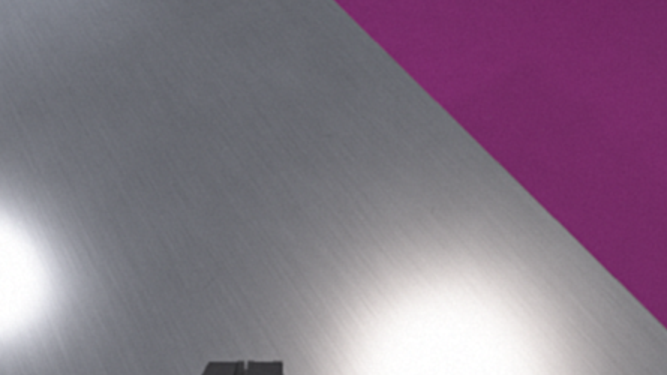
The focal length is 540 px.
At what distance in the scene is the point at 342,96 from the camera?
1.582 feet

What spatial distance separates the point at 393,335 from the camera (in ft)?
1.209

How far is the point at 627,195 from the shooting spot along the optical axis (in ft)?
4.086

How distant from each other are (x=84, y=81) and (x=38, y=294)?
0.199 m

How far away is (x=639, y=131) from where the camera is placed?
1349mm

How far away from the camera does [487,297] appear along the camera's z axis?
0.386 metres

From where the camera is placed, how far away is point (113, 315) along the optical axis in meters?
0.369

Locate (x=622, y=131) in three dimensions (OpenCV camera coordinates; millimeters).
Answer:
(714, -139, 1348)

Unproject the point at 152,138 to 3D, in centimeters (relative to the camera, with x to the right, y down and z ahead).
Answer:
(-15.0, -4.0, 45.0)

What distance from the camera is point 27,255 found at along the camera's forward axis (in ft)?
1.280

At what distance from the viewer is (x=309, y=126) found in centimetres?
46.3

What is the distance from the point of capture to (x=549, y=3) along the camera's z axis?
159.6 cm

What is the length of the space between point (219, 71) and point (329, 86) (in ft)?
0.330

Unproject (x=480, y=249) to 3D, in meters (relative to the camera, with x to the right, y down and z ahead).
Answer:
(0.110, 0.046, 0.406)

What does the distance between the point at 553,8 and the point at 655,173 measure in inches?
23.01
